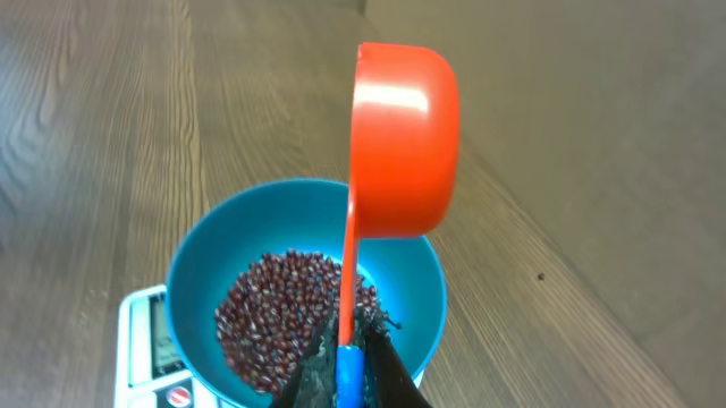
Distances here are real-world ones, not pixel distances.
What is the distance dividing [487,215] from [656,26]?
0.779 ft

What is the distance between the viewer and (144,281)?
0.31 m

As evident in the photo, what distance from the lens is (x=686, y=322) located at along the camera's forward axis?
0.32 meters

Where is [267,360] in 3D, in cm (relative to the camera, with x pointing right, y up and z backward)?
(-6.0, -10.3, -23.8)

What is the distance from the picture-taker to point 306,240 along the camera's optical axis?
309 mm

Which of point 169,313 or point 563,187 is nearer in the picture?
point 169,313

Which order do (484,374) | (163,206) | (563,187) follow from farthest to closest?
(563,187) > (163,206) > (484,374)

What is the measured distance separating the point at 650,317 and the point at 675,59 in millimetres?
230

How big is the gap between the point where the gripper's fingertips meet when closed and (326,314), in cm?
18.2

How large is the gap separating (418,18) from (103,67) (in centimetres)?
51.3

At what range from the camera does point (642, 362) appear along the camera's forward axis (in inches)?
13.42

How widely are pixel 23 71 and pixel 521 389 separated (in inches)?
27.73

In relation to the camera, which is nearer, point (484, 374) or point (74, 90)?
point (484, 374)

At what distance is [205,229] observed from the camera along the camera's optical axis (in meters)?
0.24

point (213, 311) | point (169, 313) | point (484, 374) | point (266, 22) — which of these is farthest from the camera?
point (266, 22)

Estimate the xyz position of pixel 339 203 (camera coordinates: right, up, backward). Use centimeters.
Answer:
(-1.6, -0.1, -29.3)

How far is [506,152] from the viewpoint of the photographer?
1.614ft

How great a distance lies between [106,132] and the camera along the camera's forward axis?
0.44 m

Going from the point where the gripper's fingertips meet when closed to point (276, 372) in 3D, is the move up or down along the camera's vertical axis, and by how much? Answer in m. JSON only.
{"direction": "down", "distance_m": 0.075}

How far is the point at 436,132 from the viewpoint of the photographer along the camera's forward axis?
9.6 cm

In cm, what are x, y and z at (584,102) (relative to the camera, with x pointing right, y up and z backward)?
(23.3, 10.3, -37.9)

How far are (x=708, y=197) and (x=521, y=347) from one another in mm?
193

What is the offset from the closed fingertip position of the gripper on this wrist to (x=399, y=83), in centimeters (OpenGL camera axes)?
(1.1, 6.7, -0.3)

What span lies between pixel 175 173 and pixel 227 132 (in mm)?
98

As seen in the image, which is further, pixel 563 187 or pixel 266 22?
pixel 266 22

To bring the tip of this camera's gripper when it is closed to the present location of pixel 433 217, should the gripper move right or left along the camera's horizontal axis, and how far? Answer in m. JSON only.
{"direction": "right", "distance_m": 0.021}

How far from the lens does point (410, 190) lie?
0.10 metres
